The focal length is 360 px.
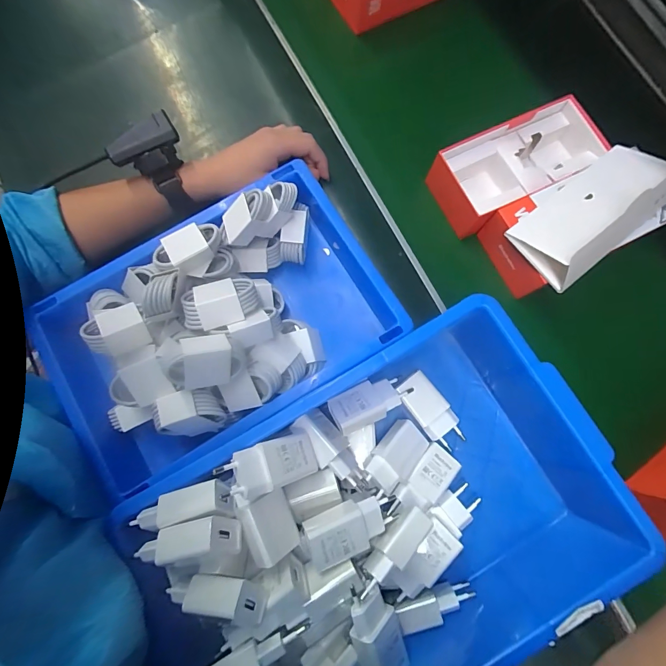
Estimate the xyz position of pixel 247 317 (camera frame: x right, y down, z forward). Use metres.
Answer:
(-0.076, -0.013, 0.320)

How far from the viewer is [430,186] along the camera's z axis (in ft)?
1.404

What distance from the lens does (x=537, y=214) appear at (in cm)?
37.2

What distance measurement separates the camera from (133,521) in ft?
0.921

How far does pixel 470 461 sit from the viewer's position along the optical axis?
37.0 cm

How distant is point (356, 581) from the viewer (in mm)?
286

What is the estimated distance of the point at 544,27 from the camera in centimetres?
89.4

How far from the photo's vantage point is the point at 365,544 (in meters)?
0.300

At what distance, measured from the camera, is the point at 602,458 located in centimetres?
28.5

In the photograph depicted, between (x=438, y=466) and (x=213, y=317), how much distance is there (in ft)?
0.825

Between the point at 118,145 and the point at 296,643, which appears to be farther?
the point at 118,145

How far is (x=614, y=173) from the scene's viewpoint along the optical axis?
370mm

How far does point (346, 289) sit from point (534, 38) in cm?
100.7

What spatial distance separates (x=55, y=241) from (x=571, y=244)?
1.640 ft

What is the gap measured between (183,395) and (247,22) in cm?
49.4

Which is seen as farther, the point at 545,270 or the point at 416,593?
the point at 545,270

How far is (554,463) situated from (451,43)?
2.149ft

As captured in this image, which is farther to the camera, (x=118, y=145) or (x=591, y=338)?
(x=591, y=338)

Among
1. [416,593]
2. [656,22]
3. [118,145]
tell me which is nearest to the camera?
[416,593]

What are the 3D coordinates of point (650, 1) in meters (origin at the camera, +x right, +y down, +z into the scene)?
(0.449, -0.469, 0.514)

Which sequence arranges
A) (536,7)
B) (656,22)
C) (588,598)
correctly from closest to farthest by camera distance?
(588,598) < (656,22) < (536,7)

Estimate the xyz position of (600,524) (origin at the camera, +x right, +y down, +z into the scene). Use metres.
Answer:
(0.234, 0.168, 0.317)

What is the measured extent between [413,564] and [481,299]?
0.237 meters
